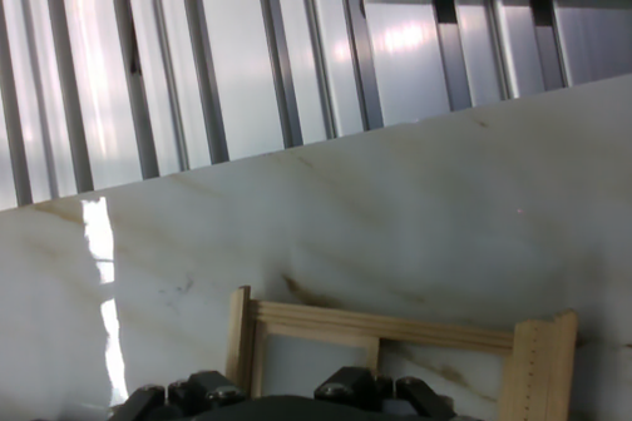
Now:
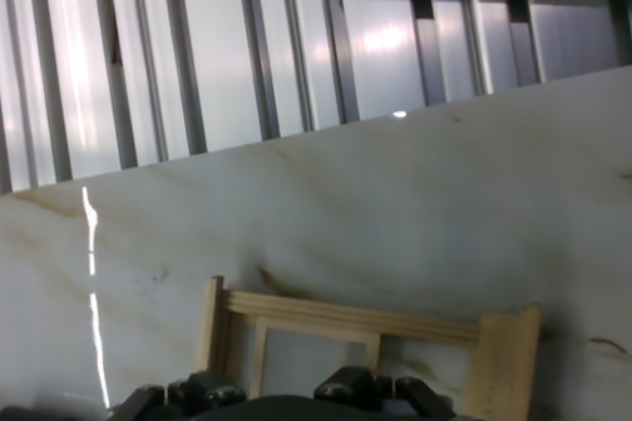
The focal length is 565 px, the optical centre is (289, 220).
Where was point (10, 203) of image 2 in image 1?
[31, 215]
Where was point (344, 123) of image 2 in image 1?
[367, 129]
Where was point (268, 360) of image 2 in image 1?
[295, 369]
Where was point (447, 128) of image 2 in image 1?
[473, 132]
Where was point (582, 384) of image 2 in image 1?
[617, 390]
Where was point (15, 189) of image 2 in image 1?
[36, 201]
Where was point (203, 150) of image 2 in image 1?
[225, 159]
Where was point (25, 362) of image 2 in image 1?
[48, 374]
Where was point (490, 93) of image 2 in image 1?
[516, 96]
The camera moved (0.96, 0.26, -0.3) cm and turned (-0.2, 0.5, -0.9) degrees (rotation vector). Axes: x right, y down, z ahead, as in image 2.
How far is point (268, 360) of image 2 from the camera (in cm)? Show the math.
In image 1: (295, 369)
Lens distortion: small
Corrected for the turn = (295, 369) rotated by (0.2, -0.5, 0.9) degrees = (288, 367)
Parallax in x = 288 - 268 = 20 px
Pixels from centre = 288 - 289 = -1 px
Depth = (focal length * move right - pixels from centre * move ahead) / parallax = (565 * 0.96 - (-1) * (-0.3)) / 20 = (542.4 - 0.3) / 20 = 542.1 / 20 = 27.1 cm
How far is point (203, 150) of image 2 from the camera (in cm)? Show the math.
In image 1: (225, 159)
Lens distortion: small
Corrected for the turn = (225, 159) rotated by (0.2, -0.5, 0.9) degrees = (221, 156)
Parallax in x = 221 - 203 = 18 px
Pixels from centre = 221 - 289 = -68 px
Depth = (focal length * move right - pixels from centre * move ahead) / parallax = (565 * 0.96 - (-68) * (-0.3)) / 18 = (542.4 - 20.4) / 18 = 522 / 18 = 29.0 cm
